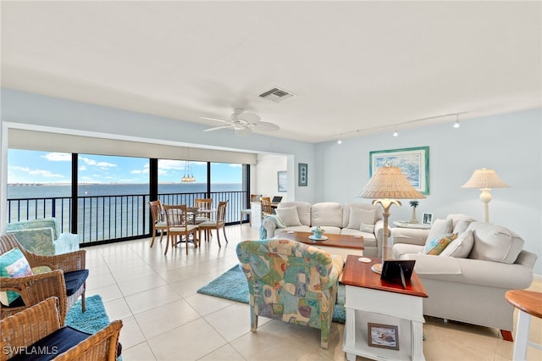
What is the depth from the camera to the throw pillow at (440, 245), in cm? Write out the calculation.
Edge pixels: (424, 253), (457, 234)
Actual size across the line of sight ≈ 40.6 cm
Size in pixels = √((457 − 424)² + (253 − 234)²) = 38 px
Focal length ≈ 230 px
Distance from the camera = focal length × actual size / size in pixels = 230 × 40.6 / 38 = 245.7 cm
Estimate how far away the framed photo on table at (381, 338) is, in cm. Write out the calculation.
Edge pixels: (367, 336), (398, 336)
Actual size across the line of sight ≈ 23.7 cm
Size in pixels = 398 − 367 = 31 px
Distance from the camera = focal length × actual size / size in pixels = 230 × 23.7 / 31 = 175.8 cm
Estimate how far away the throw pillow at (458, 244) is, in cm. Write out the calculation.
Edge pixels: (471, 230), (445, 256)
Actual size across the line of sight ≈ 35.6 cm
Size in pixels = √((471 − 445)² + (256 − 230)²) = 37 px
Distance from the camera = focal length × actual size / size in pixels = 230 × 35.6 / 37 = 221.3 cm
